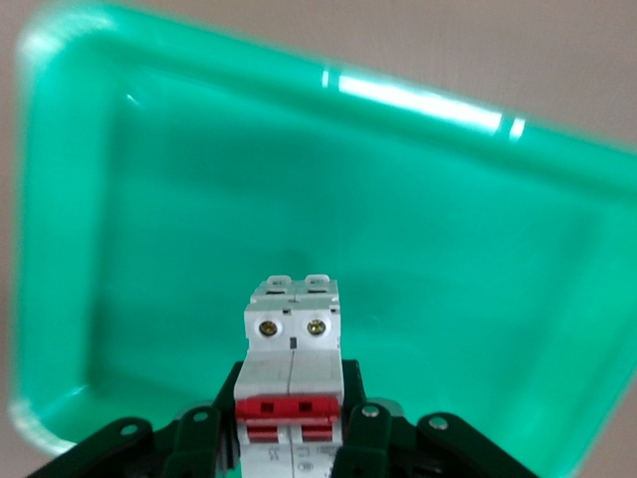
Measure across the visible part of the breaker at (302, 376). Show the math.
True span ≈ 3.5 cm
Endpoints: (239, 376), (342, 376)
Span in pixels = 342 - 239 = 103 px
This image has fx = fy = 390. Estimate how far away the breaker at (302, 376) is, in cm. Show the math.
Distance = focal length * true span / span in pixels = 390 * 3.5 / 103 = 13.3 cm
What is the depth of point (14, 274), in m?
0.24
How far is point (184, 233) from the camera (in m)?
0.23
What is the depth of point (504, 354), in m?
0.23
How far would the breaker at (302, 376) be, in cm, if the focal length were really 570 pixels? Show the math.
Distance = focal length * true span / span in pixels = 570 * 3.5 / 103 = 19.4 cm
